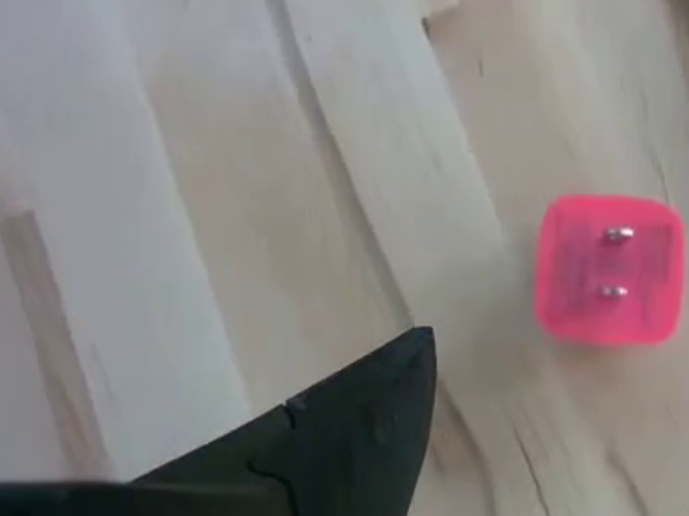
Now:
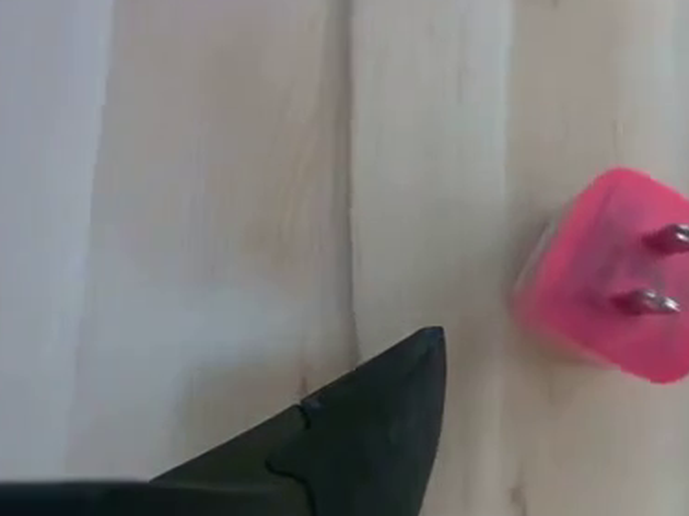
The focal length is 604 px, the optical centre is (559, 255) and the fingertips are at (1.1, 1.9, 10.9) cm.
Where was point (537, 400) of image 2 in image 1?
[596, 386]
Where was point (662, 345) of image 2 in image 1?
[645, 315]
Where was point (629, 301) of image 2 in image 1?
[605, 293]
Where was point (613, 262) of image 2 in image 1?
[584, 268]
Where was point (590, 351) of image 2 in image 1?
[596, 339]
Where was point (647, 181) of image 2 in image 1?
[585, 198]
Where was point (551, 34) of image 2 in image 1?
[489, 99]
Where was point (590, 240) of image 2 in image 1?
[559, 259]
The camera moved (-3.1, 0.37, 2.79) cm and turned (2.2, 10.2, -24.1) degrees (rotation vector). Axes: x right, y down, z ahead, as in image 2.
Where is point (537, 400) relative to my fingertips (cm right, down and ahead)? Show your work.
In image 1: (596, 386)
Lens distortion: small
Corrected for the turn = (596, 386) rotated by (-2.2, -10.2, 24.1) degrees = (428, 393)
Shift in x = 428 − 537 = -109 px
Pixels from centre = 428 − 559 = -131 px
Depth = (focal length × move right − pixels from centre × move ahead) ÷ shift = (604 × (-3.1) − (-131) × 2.79) ÷ (-109) = (-1872.4 − (-365.49)) ÷ (-109) = -1506.91 ÷ (-109) = 13.8 cm
Right of the camera = (x − centre x) × depth ÷ focal length = (537 − 559) × 13.8 ÷ 604 = -0.5 cm
Down from the camera = (y − centre y) × depth ÷ focal length = (400 − 255) × 13.8 ÷ 604 = 3.3 cm
Offset = (right, down, depth) − fingertips = (-0.5, 3.3, 13.8) − (1.1, 1.9, 10.9) = (-1.6, 1.4, 2.9) cm
Is that point where the fingertips would close? no
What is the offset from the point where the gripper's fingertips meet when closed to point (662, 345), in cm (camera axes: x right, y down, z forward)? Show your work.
In image 1: (645, 315)
Lens distortion: small
Corrected for the turn = (645, 315) rotated by (-2.2, -10.2, 24.1) degrees = (503, 345)
Shift in x = 503 − 662 = -159 px
Pixels from centre = 503 − 559 = -56 px
Depth = (focal length × move right − pixels from centre × move ahead) ÷ shift = (604 × (-3.1) − (-56) × 2.79) ÷ (-159) = (-1872.4 − (-156.24)) ÷ (-159) = -1716.16 ÷ (-159) = 10.8 cm
Right of the camera = (x − centre x) × depth ÷ focal length = (662 − 559) × 10.8 ÷ 604 = 1.8 cm
Down from the camera = (y − centre y) × depth ÷ focal length = (345 − 255) × 10.8 ÷ 604 = 1.6 cm
Offset = (right, down, depth) − fingertips = (1.8, 1.6, 10.8) − (1.1, 1.9, 10.9) = (0.7, -0.3, -0.1) cm
Is that point where the fingertips would close? yes
